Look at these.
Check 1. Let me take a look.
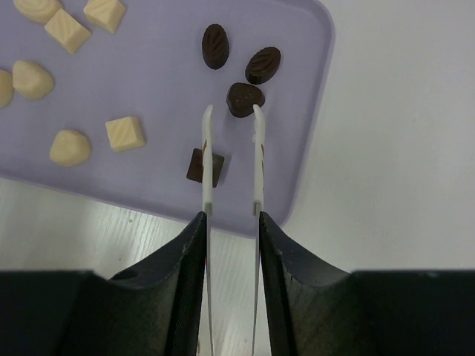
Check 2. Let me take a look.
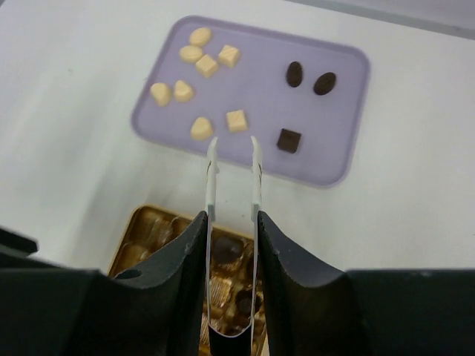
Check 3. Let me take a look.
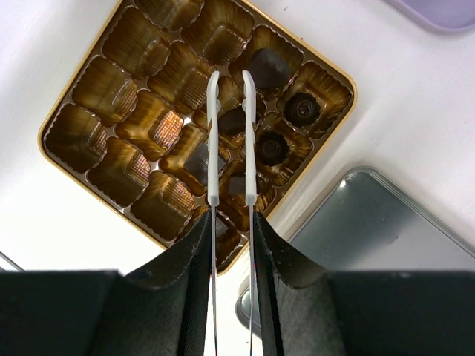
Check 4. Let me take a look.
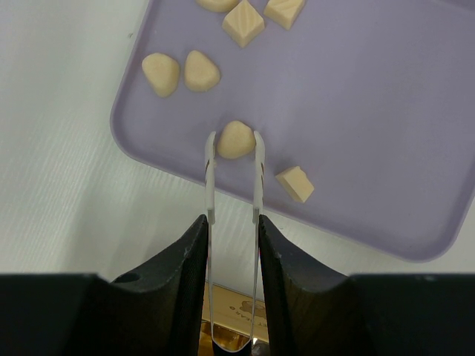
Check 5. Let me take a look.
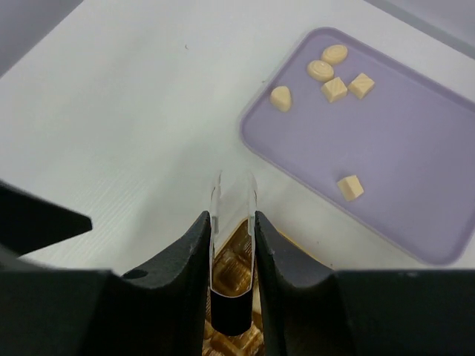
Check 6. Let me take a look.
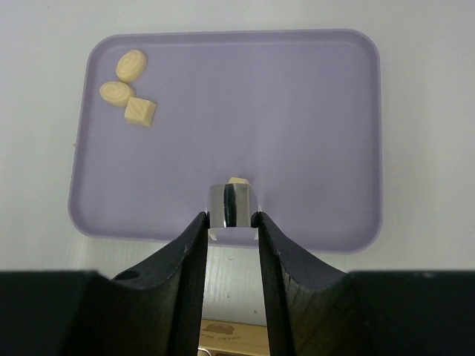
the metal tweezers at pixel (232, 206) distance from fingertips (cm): 2.1
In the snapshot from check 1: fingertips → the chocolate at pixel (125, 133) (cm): 14.6
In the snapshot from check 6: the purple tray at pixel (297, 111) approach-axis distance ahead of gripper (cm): 16.0
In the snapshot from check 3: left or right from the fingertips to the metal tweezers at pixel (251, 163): right
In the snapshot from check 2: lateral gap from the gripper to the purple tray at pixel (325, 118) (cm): right: 12.9
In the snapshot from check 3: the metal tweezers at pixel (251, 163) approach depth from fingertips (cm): 2.7
